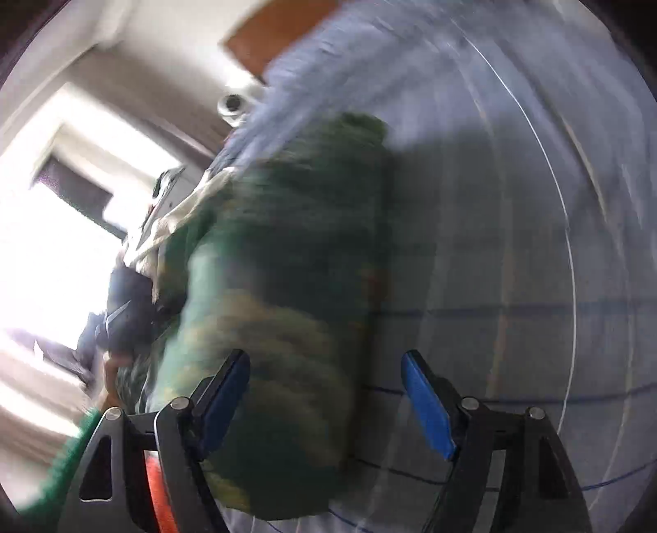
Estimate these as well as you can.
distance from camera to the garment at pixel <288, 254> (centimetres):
14.8
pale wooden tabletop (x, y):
No pale wooden tabletop in this image
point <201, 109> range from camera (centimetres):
170.8
